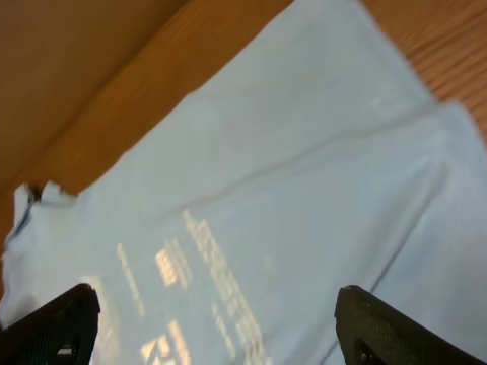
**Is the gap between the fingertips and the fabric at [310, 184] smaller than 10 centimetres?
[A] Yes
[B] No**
B

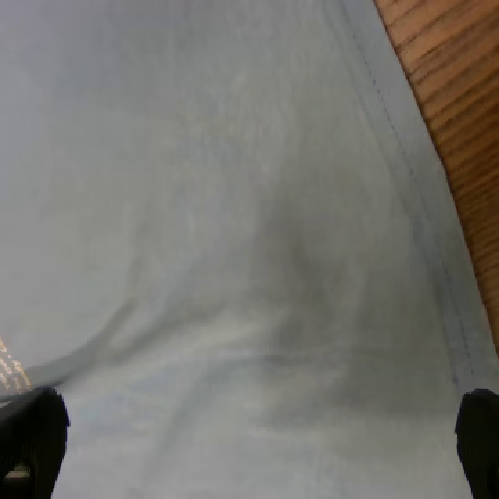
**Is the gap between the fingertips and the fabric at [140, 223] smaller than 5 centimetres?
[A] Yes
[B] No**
B

